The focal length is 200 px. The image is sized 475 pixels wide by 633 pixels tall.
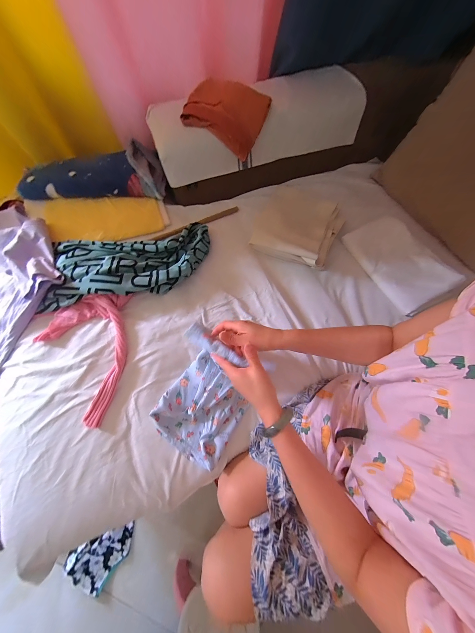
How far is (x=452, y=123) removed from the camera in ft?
2.388

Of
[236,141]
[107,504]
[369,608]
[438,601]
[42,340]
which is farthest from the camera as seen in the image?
[236,141]

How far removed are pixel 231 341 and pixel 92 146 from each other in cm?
89.4

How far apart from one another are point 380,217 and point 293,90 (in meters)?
0.567

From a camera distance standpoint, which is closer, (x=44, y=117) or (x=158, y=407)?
(x=158, y=407)

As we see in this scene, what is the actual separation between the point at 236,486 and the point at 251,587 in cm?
12.9

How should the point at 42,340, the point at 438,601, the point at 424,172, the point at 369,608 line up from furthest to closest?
the point at 424,172
the point at 42,340
the point at 369,608
the point at 438,601

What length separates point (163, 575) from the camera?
703 mm

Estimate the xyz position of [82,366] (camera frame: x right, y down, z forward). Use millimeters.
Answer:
(-379, 121, 495)

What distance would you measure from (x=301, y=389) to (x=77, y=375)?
0.561 m

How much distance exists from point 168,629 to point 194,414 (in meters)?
0.786

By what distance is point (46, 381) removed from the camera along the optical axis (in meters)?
0.488

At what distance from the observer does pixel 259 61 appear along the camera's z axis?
30.71 inches

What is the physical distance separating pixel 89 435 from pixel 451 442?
2.055 ft

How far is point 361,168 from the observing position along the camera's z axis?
861 millimetres

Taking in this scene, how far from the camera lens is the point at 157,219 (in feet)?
2.146

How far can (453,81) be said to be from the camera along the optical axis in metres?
0.658

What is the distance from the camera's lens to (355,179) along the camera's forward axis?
2.685ft

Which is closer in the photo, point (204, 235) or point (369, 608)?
point (369, 608)

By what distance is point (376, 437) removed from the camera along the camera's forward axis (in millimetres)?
346

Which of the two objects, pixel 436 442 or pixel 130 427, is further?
pixel 130 427

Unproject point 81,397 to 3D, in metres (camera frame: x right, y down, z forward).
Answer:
(-0.369, 0.193, 0.480)

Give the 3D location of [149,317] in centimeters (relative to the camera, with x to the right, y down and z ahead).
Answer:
(-24.7, 0.1, 56.5)
